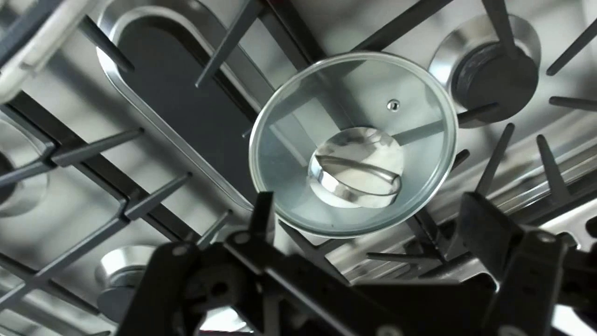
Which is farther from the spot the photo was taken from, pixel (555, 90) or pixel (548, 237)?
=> pixel (555, 90)
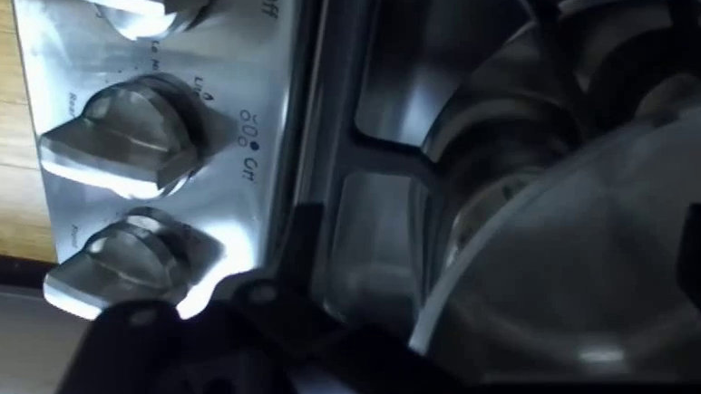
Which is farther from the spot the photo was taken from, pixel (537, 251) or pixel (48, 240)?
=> pixel (48, 240)
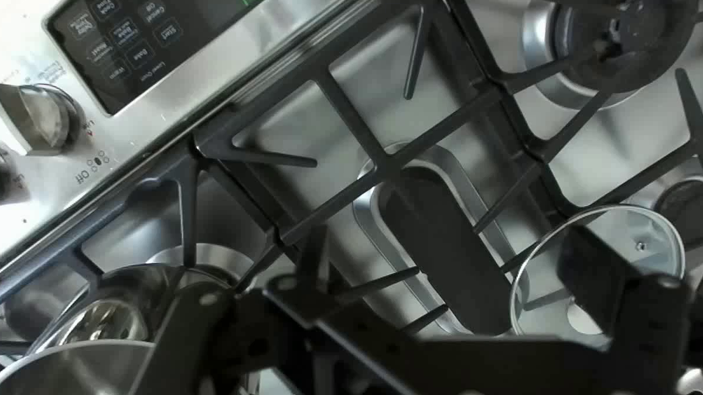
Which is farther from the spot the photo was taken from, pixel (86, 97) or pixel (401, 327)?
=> pixel (401, 327)
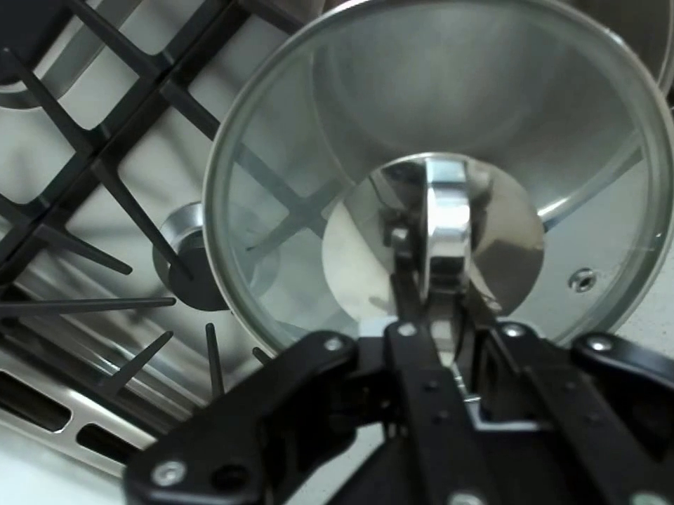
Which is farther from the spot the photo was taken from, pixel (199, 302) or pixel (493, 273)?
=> pixel (199, 302)
